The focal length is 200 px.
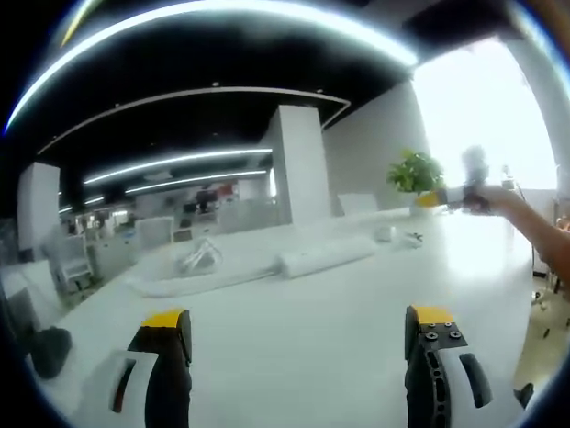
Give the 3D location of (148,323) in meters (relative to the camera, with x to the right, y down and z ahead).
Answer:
(-0.075, 0.058, 0.073)

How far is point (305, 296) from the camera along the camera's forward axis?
0.807 ft

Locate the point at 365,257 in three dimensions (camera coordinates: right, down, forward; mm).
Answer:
(164, 88, 365)

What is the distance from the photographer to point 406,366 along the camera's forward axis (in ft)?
0.291

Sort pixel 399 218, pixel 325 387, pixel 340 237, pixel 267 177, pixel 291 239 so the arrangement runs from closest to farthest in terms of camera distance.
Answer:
pixel 325 387 < pixel 340 237 < pixel 291 239 < pixel 399 218 < pixel 267 177

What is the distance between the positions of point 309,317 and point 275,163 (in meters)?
3.578

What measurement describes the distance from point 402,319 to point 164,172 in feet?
16.108

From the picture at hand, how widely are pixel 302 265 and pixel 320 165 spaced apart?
324.3 cm

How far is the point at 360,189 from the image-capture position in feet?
10.265

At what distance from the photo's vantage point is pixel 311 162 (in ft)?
10.839

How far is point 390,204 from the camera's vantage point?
2535 mm

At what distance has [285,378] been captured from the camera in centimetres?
10.7

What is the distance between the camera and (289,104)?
118.58 inches

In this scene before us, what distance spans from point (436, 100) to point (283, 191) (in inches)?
111.16

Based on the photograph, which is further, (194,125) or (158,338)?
(194,125)

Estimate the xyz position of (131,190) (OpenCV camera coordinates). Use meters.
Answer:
(-3.735, -0.607, 3.620)

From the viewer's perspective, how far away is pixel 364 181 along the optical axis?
9.824 ft

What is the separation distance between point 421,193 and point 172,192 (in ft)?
15.292

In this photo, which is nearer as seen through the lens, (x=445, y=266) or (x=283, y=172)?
(x=445, y=266)

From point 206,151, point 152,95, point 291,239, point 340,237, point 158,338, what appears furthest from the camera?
point 206,151

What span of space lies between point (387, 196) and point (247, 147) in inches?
132.08

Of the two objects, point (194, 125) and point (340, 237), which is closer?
point (340, 237)

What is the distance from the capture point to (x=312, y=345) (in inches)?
5.68
